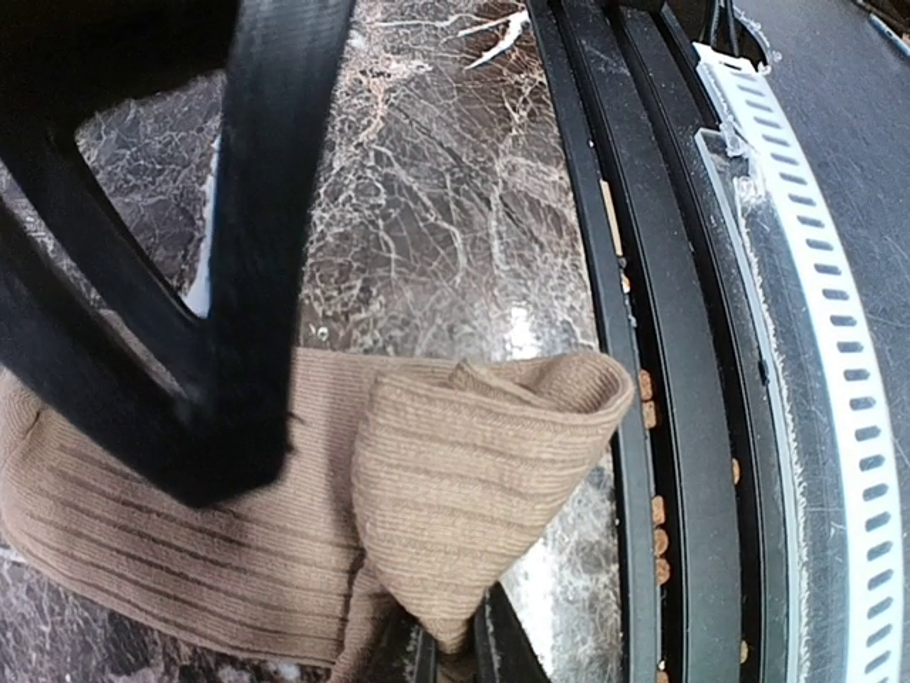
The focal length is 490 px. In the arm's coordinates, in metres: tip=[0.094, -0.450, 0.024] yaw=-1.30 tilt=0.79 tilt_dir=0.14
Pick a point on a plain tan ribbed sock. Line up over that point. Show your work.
Plain tan ribbed sock: pixel (437, 466)
Where the gripper would land: (454, 602)
Gap right in the picture ≈ -0.006 m
Gap up in the picture ≈ 0.027 m
Picture right, in the arm's axes = (cos(yaw), sin(yaw)) = (cos(-1.30), sin(-1.30)) = (0.267, -0.964)
Picture up, in the arm's axes = (-sin(yaw), cos(yaw)) = (0.964, 0.267)
Move = gap right × picture right + gap up × picture up = -0.006 × (0.267, -0.964) + 0.027 × (0.964, 0.267) = (0.024, 0.013) m
New position = tip + move = (0.094, -0.450) + (0.024, 0.013) = (0.118, -0.437) m
Distance to move = √(0.024² + 0.013²) = 0.027 m
Lined up to begin with (within 0.02 m)? 0.027 ≥ 0.02, so no
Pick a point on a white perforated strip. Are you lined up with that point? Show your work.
White perforated strip: pixel (741, 93)
Where the gripper would land: (454, 602)
Gap right in the picture ≈ 0.144 m
Gap up in the picture ≈ 0.191 m
Picture right, in the arm's axes = (cos(yaw), sin(yaw)) = (cos(-1.30), sin(-1.30)) = (0.267, -0.964)
Picture up, in the arm's axes = (-sin(yaw), cos(yaw)) = (0.964, 0.267)
Move = gap right × picture right + gap up × picture up = 0.144 × (0.267, -0.964) + 0.191 × (0.964, 0.267) = (0.223, -0.088) m
New position = tip + move = (0.094, -0.450) + (0.223, -0.088) = (0.317, -0.538) m
Distance to move = √(0.223² + (-0.088)²) = 0.240 m
Lined up (within 0.02 m)? 0.240 ≥ 0.02, so no
